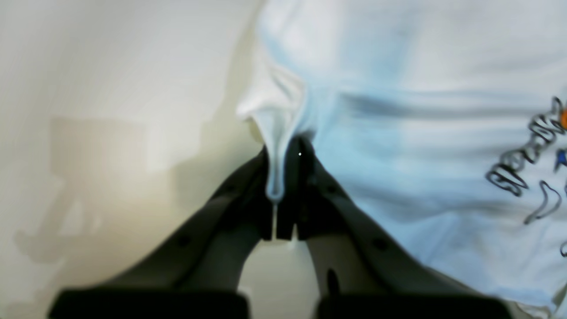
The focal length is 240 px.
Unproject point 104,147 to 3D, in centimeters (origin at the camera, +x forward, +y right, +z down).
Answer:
(13.6, -10.5, -0.8)

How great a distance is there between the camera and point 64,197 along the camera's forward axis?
13.8cm

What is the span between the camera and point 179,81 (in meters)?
0.135

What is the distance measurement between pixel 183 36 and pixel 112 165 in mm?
84

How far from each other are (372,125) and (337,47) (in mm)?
47

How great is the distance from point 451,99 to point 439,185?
0.049 m

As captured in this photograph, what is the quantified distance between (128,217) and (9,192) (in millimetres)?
64

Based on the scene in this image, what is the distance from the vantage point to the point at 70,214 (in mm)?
141

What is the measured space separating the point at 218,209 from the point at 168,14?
0.376 ft

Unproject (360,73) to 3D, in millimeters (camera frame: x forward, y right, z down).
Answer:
(131, 39, -48)

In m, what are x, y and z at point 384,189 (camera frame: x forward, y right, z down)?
(0.135, 0.054, 0.015)

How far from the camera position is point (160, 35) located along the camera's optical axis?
0.424 ft

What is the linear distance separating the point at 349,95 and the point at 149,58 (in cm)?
11.1

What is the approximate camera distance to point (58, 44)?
0.122 m

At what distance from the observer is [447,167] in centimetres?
14.0

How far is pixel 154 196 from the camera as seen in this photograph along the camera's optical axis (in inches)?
5.78

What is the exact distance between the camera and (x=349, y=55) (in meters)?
0.132

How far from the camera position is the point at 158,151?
14.2cm
